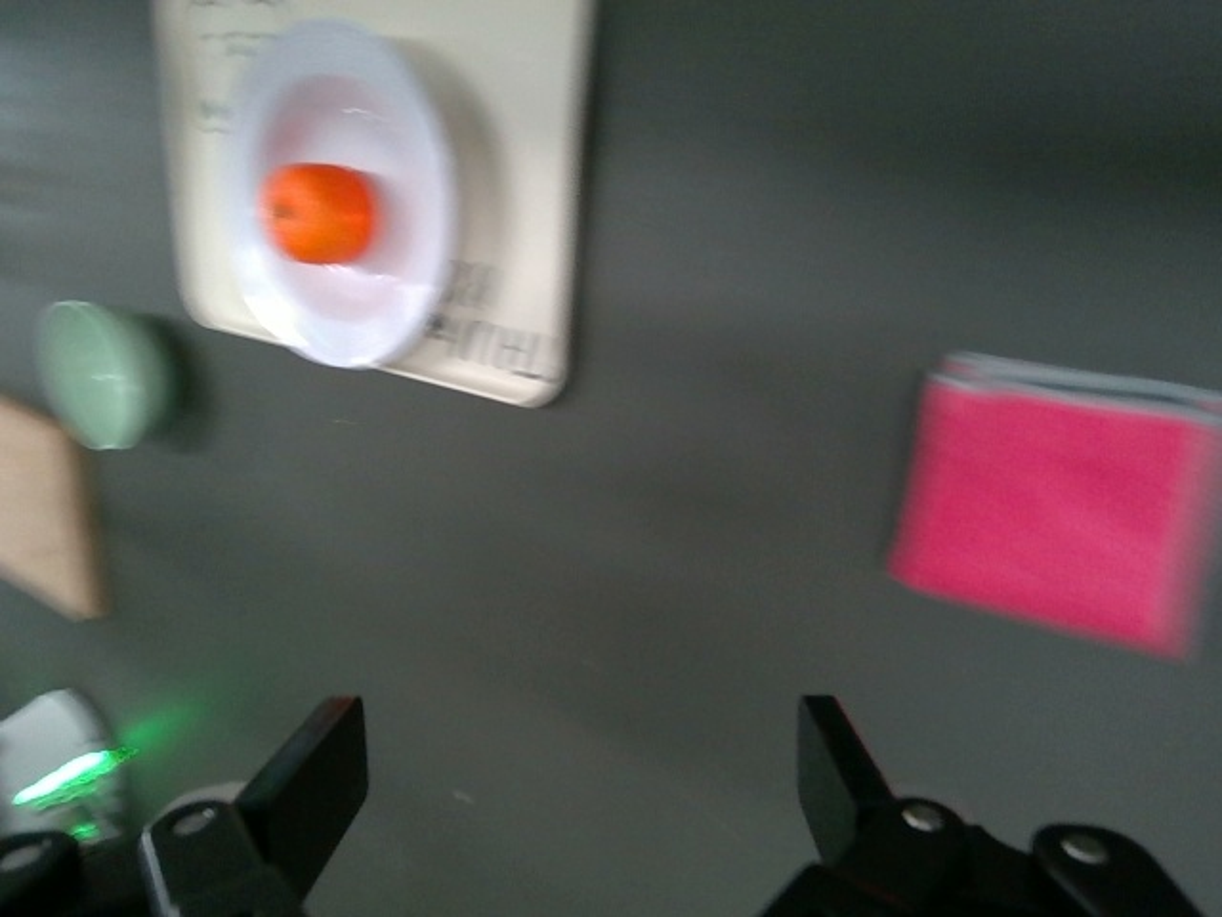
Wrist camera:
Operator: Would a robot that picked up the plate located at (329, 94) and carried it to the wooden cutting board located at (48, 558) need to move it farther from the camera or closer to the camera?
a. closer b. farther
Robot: b
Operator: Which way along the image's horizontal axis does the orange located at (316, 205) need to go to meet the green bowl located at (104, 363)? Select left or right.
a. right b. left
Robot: b
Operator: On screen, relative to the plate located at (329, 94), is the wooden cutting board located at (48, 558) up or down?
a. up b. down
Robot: b
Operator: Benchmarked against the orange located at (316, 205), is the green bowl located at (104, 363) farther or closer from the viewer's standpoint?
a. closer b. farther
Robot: b
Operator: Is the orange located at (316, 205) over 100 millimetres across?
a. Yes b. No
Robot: b
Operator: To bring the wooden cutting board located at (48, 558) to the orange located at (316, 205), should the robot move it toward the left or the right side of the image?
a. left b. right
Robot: b
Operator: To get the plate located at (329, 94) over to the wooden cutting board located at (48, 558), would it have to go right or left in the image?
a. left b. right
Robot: a
